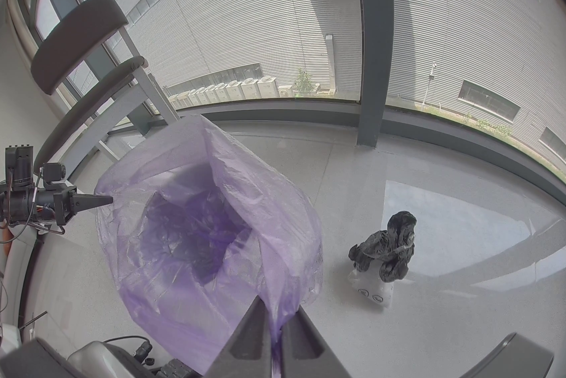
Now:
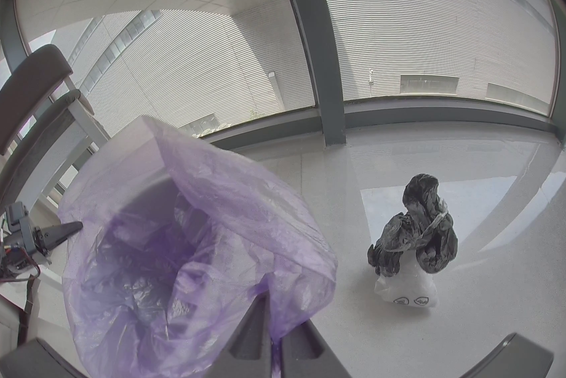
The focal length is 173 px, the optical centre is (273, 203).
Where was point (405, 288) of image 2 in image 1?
[368, 284]
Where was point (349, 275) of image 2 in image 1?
[334, 259]
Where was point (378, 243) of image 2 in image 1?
[361, 245]
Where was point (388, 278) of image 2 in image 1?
[359, 273]
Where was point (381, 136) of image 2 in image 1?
[409, 151]
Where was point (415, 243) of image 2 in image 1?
[382, 257]
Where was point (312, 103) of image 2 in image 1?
[357, 96]
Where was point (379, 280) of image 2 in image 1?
[353, 272]
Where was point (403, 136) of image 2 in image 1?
[430, 158]
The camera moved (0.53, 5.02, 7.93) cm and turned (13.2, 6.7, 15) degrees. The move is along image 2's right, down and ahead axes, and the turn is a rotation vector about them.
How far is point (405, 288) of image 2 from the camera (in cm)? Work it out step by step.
In image 1: (368, 284)
Lens distortion: too large to triangulate
Depth ≈ 19.0 cm
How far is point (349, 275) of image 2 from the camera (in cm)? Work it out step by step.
In image 1: (334, 259)
Lens distortion: too large to triangulate
Depth ≈ 27.1 cm
